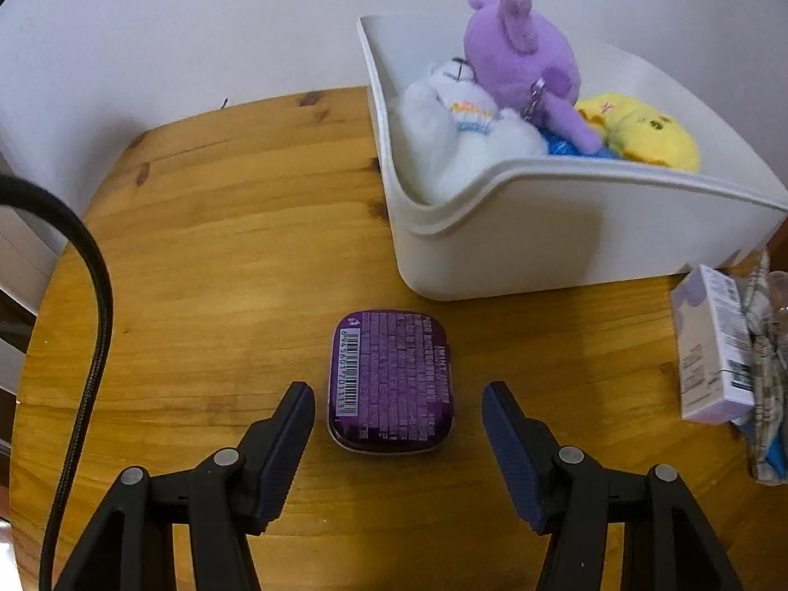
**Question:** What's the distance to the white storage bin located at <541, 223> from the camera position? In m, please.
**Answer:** 0.111 m.

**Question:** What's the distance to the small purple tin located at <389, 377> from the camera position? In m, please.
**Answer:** 0.121 m.

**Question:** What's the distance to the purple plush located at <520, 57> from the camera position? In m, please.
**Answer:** 0.139 m.

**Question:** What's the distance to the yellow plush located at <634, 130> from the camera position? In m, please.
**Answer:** 0.153 m.

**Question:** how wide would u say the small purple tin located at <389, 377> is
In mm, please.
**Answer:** 44 mm.

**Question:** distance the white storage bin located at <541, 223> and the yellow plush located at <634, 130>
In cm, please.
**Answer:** 13.0 cm.

